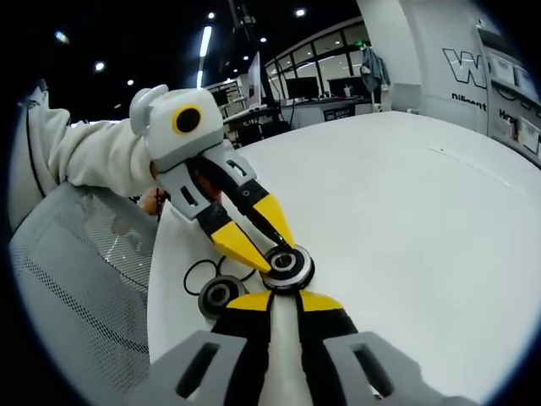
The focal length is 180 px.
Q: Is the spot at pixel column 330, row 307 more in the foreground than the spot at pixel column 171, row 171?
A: yes
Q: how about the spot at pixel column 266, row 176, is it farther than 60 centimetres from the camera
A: no
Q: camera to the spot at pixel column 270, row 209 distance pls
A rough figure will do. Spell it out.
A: fifteen centimetres
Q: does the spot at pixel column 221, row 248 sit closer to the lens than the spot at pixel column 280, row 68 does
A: yes
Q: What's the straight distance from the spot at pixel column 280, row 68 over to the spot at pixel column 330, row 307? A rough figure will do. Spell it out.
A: five hundred sixty-four centimetres
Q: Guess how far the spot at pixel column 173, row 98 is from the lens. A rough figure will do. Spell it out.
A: nine centimetres
